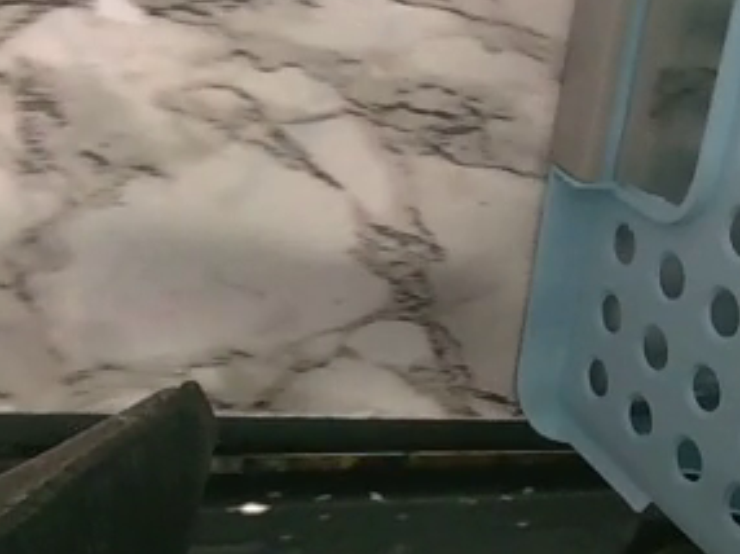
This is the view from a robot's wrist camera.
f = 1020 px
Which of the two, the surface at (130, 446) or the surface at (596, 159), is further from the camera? the surface at (596, 159)
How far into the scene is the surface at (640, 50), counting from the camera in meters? about 0.173 m
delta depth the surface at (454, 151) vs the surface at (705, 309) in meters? about 0.027 m
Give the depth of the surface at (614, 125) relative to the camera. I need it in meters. about 0.180 m
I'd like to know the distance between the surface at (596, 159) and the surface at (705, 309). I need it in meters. about 0.037 m
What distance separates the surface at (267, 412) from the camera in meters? about 0.201 m
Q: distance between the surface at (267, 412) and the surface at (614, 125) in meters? about 0.086 m
